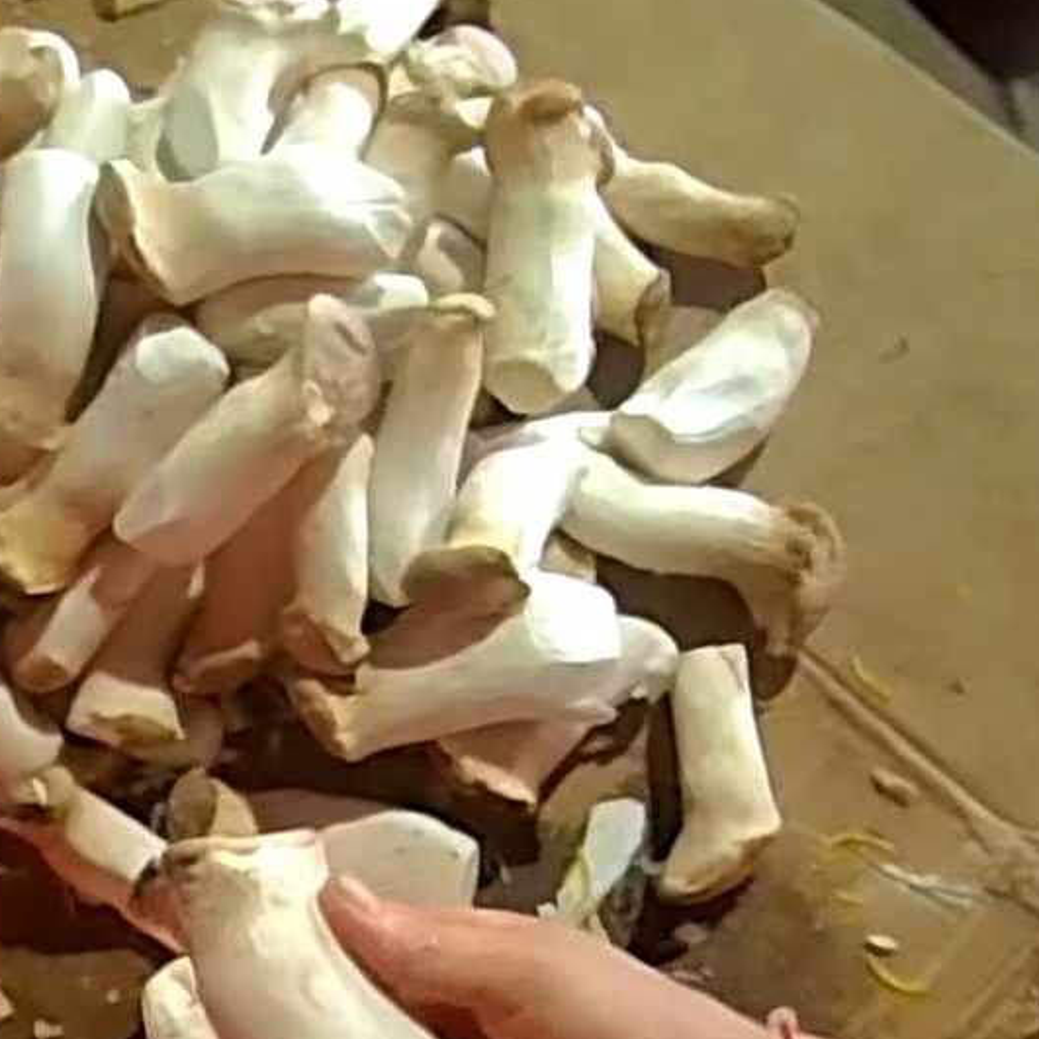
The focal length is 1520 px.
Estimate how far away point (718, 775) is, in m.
0.53
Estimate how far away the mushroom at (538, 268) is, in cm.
54.8
